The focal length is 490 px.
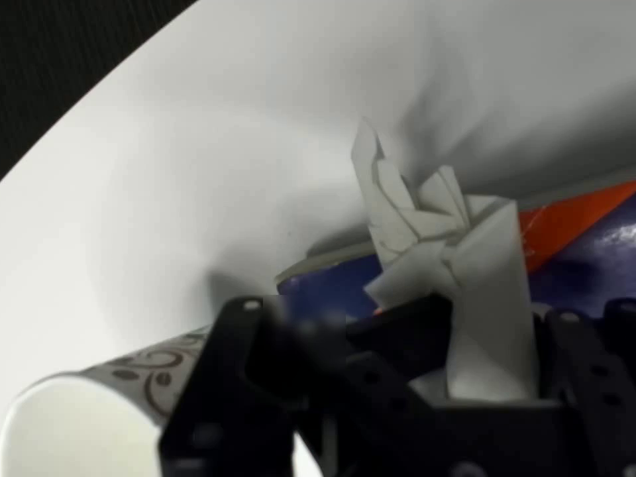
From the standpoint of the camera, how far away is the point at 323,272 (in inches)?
7.50

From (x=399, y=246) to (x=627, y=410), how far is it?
0.079m

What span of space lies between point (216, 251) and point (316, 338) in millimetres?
162

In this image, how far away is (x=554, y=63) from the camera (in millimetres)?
191

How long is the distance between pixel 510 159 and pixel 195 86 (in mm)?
157

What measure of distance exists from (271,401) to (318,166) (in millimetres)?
158

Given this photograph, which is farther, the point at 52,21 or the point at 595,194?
the point at 52,21

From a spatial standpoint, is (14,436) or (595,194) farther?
(14,436)

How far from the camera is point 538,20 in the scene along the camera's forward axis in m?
0.190

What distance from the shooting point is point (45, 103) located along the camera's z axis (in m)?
1.230

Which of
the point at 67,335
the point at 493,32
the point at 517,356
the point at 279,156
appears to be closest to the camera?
the point at 517,356

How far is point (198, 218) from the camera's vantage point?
265 mm

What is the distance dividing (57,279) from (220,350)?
246 mm

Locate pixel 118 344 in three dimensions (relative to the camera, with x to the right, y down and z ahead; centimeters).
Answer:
(-12.1, 6.5, 30.3)

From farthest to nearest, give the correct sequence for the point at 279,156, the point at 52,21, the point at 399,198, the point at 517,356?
the point at 52,21, the point at 279,156, the point at 399,198, the point at 517,356

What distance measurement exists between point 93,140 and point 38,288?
4.26 inches

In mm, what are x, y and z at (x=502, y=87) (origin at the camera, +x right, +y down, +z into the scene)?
(77, -63, 200)

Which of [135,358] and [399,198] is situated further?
[135,358]

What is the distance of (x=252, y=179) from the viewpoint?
9.81 inches

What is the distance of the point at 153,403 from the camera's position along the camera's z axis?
166 mm

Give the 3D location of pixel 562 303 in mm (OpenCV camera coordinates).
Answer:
(84, 23, 163)

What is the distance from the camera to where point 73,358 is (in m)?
0.320

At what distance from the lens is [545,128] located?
0.197 metres
